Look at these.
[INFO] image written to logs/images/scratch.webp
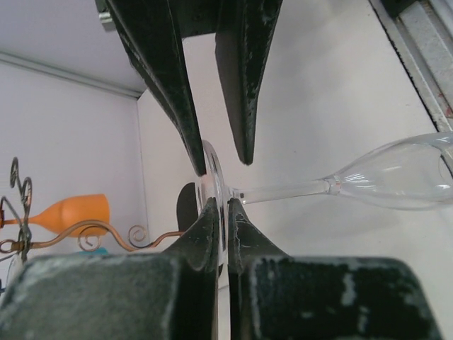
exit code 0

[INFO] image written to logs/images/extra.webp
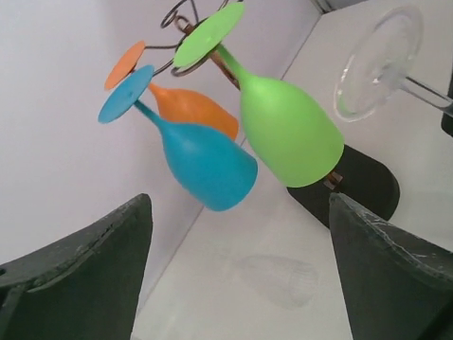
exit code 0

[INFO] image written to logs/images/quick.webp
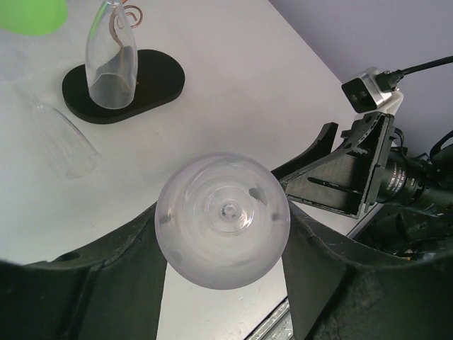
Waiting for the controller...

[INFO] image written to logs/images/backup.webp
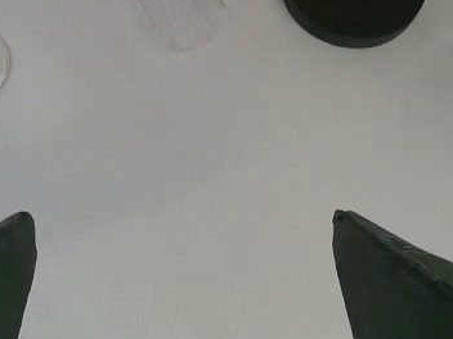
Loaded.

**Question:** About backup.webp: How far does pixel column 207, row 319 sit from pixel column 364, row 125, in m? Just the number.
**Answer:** 0.193

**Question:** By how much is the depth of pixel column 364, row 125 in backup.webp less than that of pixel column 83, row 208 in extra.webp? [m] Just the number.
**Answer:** 0.319

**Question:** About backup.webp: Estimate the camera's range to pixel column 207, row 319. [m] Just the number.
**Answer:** 0.359

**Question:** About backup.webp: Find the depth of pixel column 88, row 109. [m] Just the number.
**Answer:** 0.393

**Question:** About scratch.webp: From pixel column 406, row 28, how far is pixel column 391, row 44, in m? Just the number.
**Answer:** 0.021

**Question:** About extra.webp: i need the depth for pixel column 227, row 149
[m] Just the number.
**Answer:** 0.401

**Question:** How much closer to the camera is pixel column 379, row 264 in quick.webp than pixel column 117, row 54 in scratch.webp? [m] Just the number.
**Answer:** 0.754

